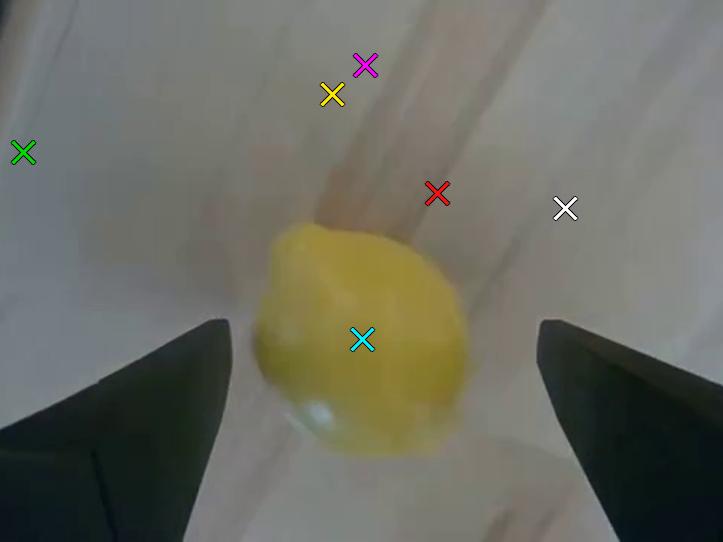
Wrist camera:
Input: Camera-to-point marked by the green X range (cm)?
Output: 10.0 cm.
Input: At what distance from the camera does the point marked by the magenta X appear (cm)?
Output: 10.5 cm.
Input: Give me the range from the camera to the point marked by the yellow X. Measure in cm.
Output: 10.6 cm.
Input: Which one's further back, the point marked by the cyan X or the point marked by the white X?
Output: The point marked by the white X.
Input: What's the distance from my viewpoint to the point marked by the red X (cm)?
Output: 11.8 cm.
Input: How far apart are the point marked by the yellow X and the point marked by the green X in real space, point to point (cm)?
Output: 6.7 cm.
